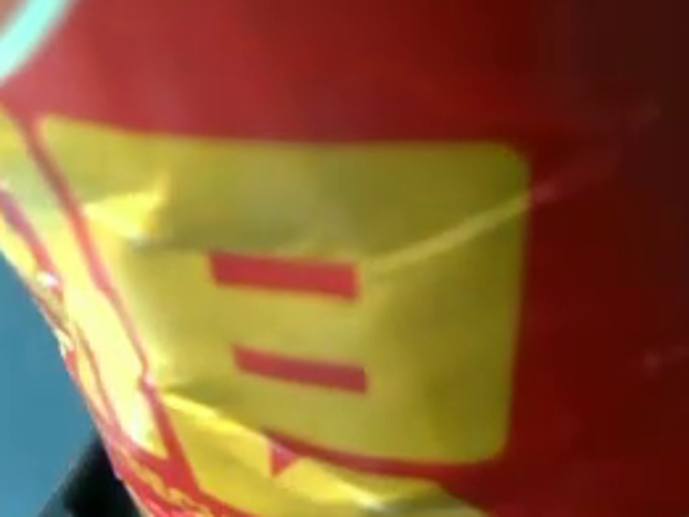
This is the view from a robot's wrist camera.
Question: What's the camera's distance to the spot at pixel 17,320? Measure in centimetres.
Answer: 22.0cm.

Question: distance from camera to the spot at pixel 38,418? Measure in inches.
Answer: 7.9in.

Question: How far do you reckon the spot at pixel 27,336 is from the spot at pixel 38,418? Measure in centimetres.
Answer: 2.5cm.

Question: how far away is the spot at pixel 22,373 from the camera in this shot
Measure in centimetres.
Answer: 20.9cm.

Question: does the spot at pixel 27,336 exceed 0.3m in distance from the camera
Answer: No.

